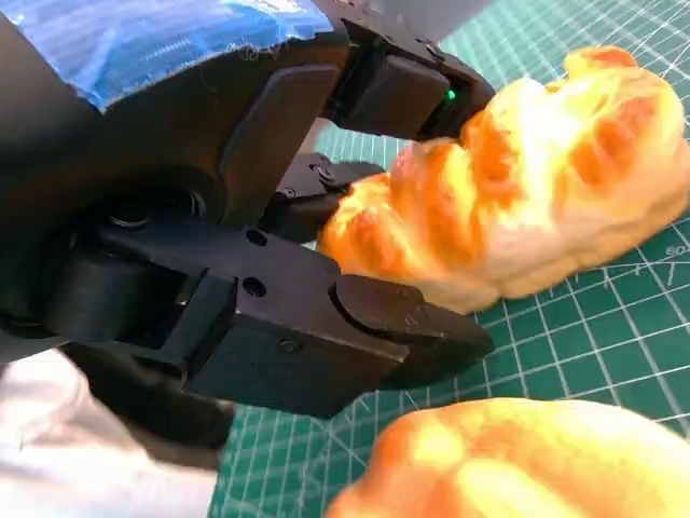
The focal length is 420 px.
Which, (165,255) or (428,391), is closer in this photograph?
(165,255)

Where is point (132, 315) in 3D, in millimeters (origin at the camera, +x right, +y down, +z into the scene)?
(-32, 8, 63)

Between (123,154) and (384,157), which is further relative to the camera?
(384,157)

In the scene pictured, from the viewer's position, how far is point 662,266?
10.1 cm

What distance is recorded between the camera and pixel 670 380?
0.284 feet

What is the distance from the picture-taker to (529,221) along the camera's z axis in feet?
0.333

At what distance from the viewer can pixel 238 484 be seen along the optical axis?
15.5cm

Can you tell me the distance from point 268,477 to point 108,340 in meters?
0.105

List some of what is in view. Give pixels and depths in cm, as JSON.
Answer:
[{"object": "roll", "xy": [518, 194], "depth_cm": 10.2}]

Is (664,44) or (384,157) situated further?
(384,157)

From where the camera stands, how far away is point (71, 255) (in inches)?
2.22

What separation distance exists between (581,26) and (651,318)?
0.154 meters

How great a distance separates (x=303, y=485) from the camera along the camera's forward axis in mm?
135

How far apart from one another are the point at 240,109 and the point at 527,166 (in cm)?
7.1

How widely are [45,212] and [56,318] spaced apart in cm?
1.6

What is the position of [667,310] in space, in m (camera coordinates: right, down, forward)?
(0.073, 0.011, 0.094)

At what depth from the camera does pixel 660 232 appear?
0.107 m

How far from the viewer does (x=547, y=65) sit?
0.186m
